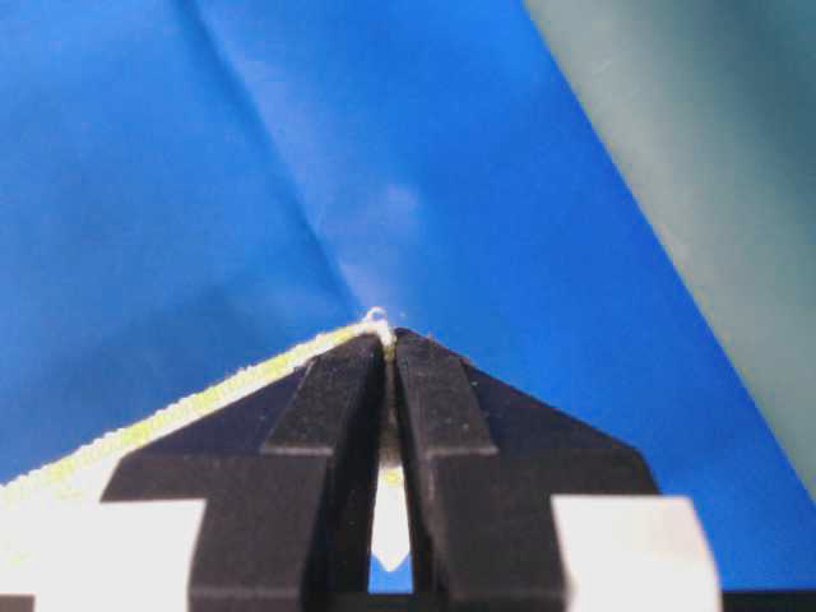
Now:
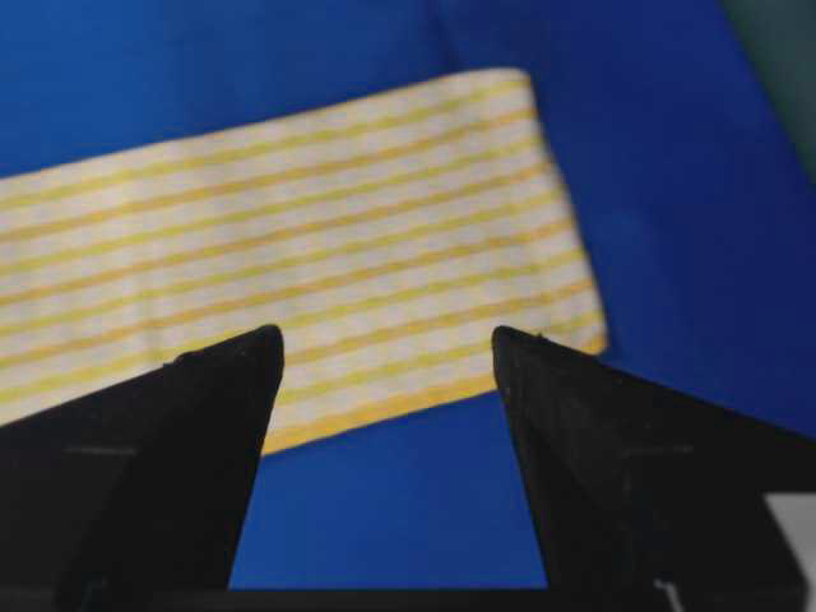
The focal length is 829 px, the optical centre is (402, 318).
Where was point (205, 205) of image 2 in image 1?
out of view
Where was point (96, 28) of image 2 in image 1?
out of view
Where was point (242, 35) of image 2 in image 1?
out of view
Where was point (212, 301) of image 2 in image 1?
out of view
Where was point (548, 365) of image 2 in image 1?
on the gripper
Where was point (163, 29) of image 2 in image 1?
out of view
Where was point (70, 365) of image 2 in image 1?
out of view
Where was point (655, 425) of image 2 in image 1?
on the gripper
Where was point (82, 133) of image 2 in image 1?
out of view
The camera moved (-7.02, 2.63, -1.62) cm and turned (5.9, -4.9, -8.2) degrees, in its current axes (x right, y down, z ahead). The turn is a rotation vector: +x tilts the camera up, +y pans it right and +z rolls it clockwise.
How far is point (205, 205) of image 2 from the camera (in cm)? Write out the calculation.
Match in image 1: out of view, so can't triangulate
Estimated depth ≈ 34.0 cm
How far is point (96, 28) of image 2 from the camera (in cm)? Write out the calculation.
Match in image 1: out of view, so can't triangulate
Estimated depth ≈ 37.8 cm
